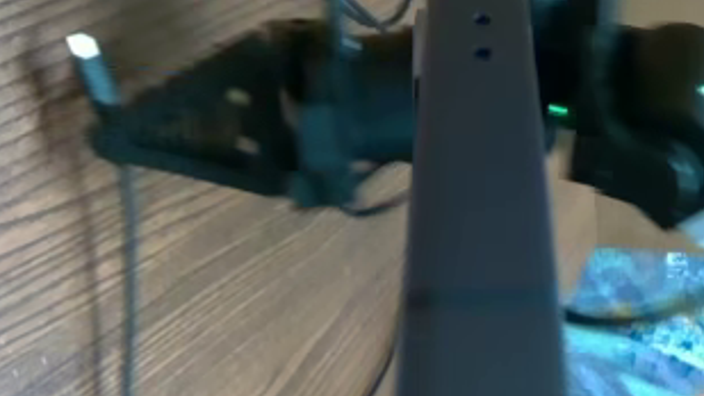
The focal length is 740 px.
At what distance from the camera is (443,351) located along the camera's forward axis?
7.1 centimetres

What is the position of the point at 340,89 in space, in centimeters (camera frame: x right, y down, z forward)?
(-0.4, -4.4, 30.3)

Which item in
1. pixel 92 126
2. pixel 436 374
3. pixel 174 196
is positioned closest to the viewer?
pixel 436 374

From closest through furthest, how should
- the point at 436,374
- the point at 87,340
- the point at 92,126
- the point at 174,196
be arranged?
the point at 436,374
the point at 92,126
the point at 87,340
the point at 174,196

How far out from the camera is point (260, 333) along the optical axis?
1.528 feet

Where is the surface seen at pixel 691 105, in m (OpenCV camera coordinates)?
(0.136, -0.037, 0.278)

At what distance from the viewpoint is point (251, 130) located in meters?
0.318

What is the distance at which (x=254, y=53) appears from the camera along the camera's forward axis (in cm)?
30.7

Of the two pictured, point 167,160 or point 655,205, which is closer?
point 655,205

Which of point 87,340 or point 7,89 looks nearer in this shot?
point 7,89

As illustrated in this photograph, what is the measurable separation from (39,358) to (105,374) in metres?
0.036

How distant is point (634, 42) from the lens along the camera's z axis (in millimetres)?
315

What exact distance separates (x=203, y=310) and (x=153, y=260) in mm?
46

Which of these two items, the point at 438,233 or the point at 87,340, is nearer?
the point at 438,233

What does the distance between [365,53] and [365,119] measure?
0.093ft

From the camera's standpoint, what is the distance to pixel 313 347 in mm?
510

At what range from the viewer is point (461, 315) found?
0.073 meters

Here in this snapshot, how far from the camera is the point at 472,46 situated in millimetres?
104

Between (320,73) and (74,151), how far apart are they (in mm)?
126

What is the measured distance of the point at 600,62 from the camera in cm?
29.7

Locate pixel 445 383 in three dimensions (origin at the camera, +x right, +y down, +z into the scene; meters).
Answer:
(0.009, 0.017, 0.068)

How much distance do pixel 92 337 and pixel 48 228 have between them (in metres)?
0.057

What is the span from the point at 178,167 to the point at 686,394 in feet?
3.500
